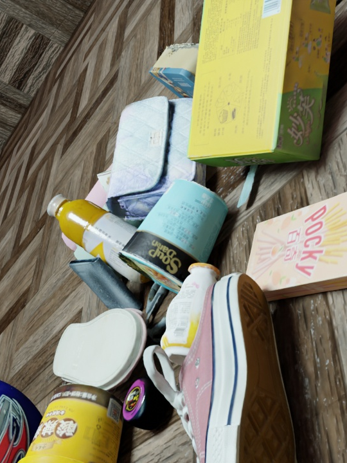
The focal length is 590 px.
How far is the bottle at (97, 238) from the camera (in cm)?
85.0
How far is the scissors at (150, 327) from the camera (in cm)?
78.7
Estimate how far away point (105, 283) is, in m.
0.862
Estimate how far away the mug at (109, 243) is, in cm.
92.7
